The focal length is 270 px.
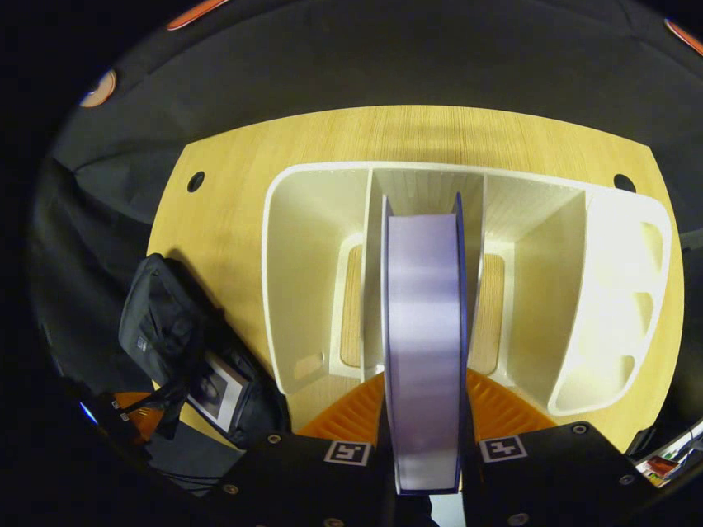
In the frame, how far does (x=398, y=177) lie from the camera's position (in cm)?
18.4

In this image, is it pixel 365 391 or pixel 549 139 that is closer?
pixel 365 391

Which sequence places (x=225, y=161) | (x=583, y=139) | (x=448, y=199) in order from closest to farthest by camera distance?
(x=448, y=199)
(x=583, y=139)
(x=225, y=161)

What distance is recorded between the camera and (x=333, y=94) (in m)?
0.359

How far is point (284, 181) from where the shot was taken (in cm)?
20.4

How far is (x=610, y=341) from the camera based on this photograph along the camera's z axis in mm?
129

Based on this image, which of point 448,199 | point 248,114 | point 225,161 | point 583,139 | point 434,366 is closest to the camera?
point 434,366

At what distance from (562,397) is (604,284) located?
0.117 meters

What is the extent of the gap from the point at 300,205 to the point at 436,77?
27.7 centimetres

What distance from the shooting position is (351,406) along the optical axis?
4.20 inches

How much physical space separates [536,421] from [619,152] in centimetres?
54.9

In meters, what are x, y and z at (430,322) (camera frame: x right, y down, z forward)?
(0.035, 0.031, 0.113)

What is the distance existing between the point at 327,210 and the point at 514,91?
13.08 inches

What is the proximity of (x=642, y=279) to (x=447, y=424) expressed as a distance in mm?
203

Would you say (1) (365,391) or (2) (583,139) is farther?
(2) (583,139)

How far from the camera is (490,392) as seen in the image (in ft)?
0.325

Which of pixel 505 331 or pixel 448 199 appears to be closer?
pixel 448 199

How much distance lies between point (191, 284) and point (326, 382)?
0.304 metres

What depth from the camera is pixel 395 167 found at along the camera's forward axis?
17.3cm

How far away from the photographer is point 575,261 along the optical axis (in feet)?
0.487

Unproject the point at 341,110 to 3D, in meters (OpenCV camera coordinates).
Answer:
(-0.038, -0.321, 0.422)

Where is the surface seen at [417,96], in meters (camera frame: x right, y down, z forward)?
(0.086, -0.308, 0.344)

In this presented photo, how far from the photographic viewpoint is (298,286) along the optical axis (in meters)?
0.263
